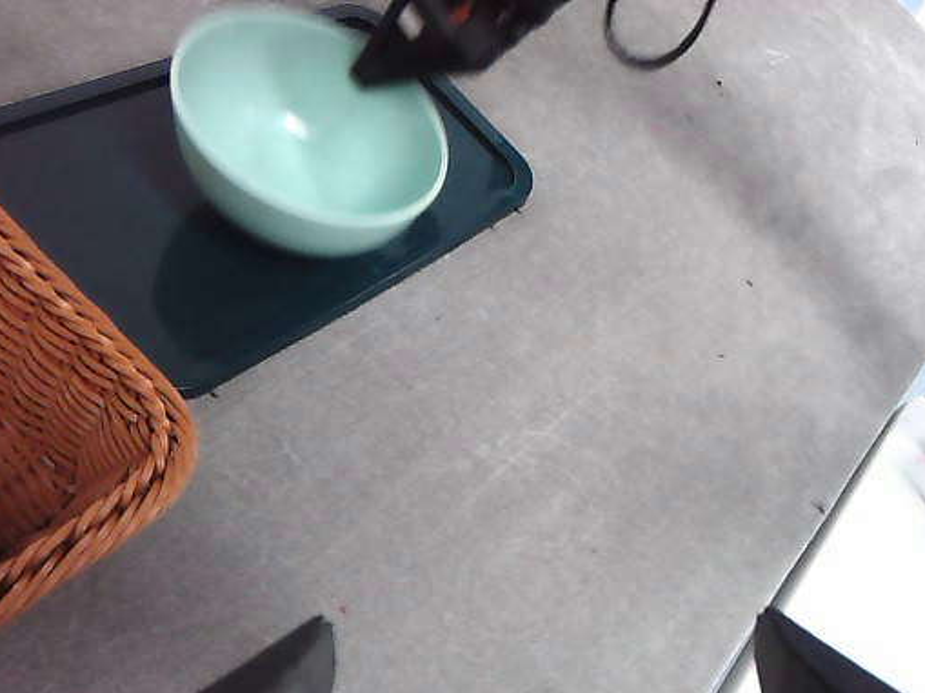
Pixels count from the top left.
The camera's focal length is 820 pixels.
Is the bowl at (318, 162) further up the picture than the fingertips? Yes.
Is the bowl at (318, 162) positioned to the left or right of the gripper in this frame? Left.
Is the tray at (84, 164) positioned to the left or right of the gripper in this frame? Left.
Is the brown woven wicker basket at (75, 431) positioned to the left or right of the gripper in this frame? Left.
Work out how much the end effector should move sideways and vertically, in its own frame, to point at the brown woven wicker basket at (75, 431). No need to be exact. 17cm left, 3cm down.
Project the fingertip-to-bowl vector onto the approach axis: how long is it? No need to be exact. Around 34cm.
